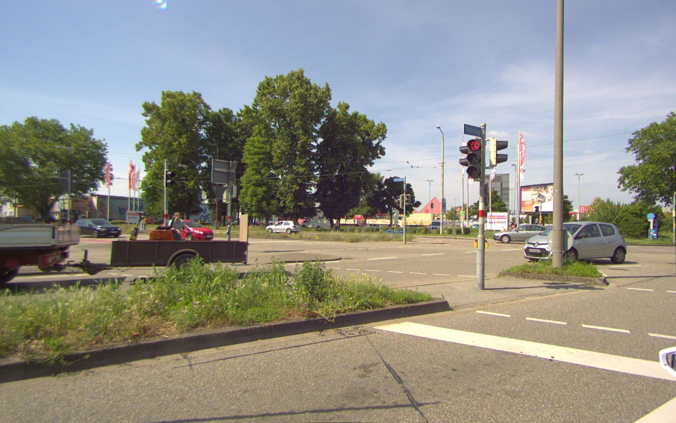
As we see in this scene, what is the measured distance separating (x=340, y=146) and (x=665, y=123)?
36868 millimetres

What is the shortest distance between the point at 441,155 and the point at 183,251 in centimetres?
3289

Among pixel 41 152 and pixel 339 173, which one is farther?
pixel 41 152

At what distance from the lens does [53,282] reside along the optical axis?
25.6ft

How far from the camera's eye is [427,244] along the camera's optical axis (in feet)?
66.1

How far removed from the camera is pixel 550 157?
8.96m

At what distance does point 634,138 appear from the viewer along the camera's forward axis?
3772 centimetres

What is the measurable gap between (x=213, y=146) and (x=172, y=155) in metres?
8.53

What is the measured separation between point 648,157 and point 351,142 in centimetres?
3445

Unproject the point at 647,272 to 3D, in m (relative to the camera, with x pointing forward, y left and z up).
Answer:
(9.75, -8.62, -1.58)

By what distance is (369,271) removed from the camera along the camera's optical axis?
956cm

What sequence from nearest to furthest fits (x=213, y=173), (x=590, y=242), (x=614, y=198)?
(x=590, y=242), (x=213, y=173), (x=614, y=198)

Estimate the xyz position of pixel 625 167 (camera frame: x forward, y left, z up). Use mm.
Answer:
(39276, -32312, 5105)

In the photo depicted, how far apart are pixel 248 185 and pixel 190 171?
12.8 metres

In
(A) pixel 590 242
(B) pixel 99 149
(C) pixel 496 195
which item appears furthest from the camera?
(B) pixel 99 149

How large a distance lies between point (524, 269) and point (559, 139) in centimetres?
331

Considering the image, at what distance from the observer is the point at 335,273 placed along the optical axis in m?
9.51

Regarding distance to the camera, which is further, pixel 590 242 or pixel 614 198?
pixel 614 198

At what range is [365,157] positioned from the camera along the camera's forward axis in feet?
169

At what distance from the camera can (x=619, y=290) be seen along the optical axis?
23.7 feet

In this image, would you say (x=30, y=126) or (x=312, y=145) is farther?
(x=30, y=126)

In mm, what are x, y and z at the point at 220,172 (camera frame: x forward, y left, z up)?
(17026, 5898, 1933)

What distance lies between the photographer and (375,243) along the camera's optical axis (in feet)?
68.7
